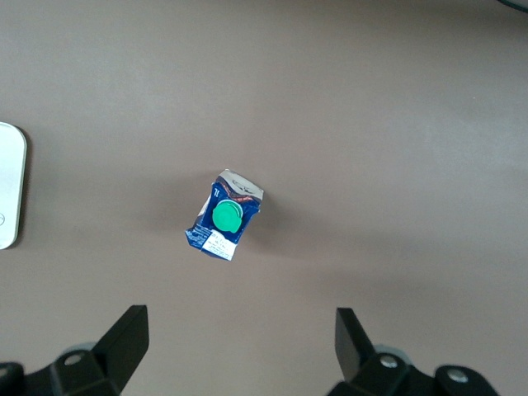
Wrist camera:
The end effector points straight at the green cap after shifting 29 millimetres to the left and 24 millimetres up.
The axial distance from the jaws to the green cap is 190 millimetres.
